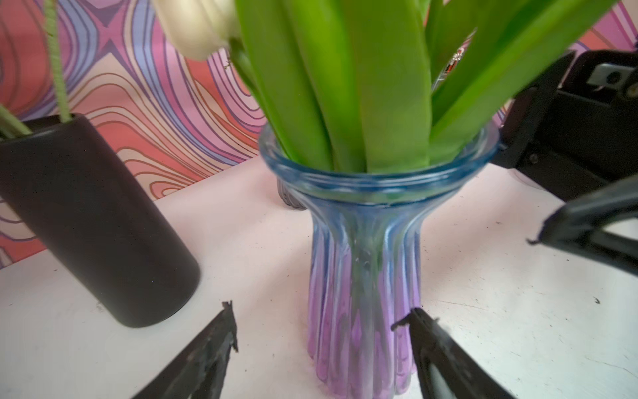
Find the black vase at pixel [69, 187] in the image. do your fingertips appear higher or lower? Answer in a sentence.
The fingertips are lower in the image.
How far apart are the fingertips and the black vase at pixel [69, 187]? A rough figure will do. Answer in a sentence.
The Euclidean distance from the gripper fingertips to the black vase at pixel [69, 187] is 22 cm.
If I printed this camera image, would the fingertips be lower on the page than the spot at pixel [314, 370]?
No.
